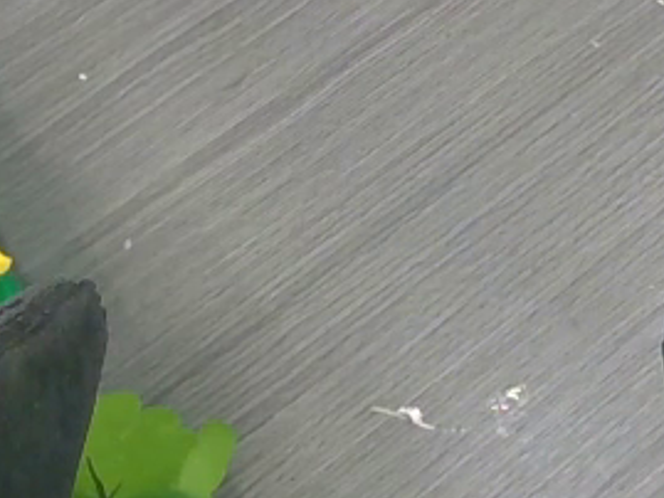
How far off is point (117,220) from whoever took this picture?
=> Approx. 38.5 cm
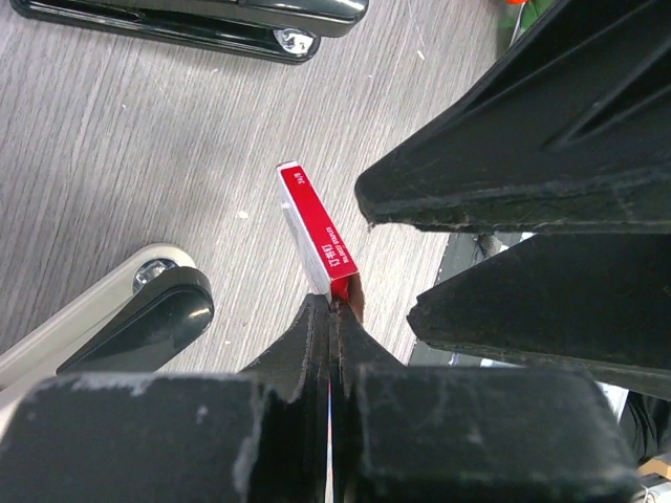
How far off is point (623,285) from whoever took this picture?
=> Approx. 9.1 cm
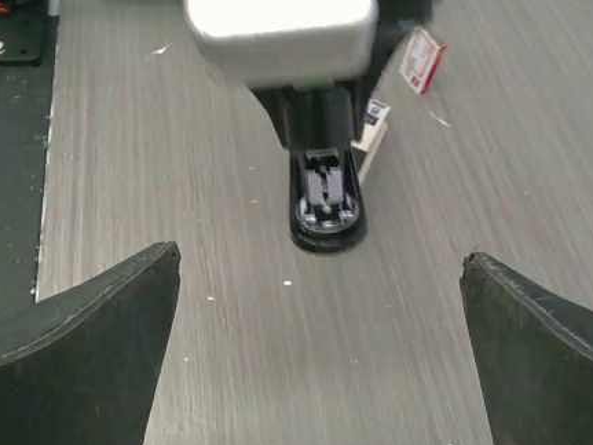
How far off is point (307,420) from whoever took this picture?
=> Approx. 39.5 cm
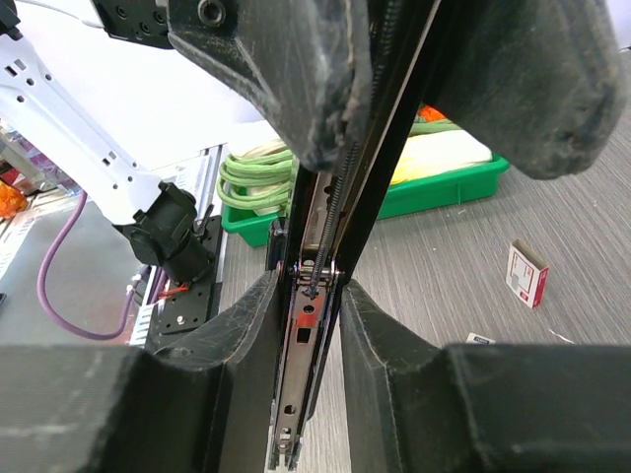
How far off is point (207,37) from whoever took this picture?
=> Approx. 9.5 cm
